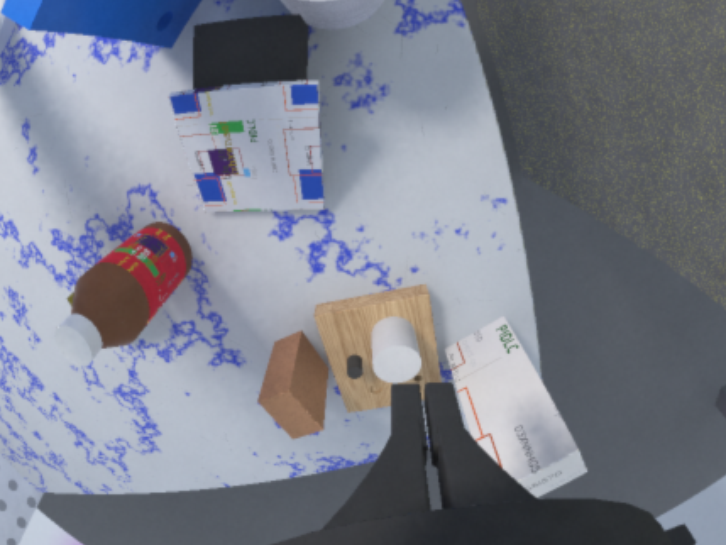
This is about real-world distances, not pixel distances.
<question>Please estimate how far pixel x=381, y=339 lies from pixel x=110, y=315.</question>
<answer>About 19.5 cm.</answer>
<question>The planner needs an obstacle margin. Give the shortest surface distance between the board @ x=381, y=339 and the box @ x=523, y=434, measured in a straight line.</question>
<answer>About 0.9 cm.</answer>
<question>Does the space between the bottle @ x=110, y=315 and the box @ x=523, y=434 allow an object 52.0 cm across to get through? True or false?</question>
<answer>False.</answer>
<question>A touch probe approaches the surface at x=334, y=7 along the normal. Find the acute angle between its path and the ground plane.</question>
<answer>About 0°.</answer>
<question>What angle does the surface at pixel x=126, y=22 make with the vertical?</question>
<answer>About 0°.</answer>
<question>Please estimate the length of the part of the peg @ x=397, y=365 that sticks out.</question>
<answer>About 4.0 cm.</answer>
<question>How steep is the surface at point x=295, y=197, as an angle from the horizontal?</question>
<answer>About 28°.</answer>
